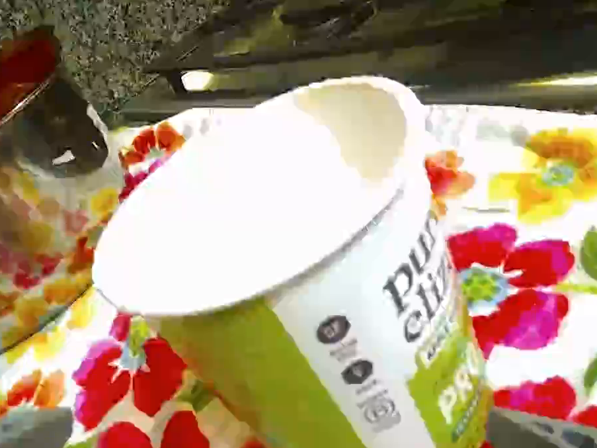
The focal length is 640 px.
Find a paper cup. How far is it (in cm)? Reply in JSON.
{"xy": [338, 366], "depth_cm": 13.4}
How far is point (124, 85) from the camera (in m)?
0.66
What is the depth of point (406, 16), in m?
0.43
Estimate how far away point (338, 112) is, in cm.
16.8
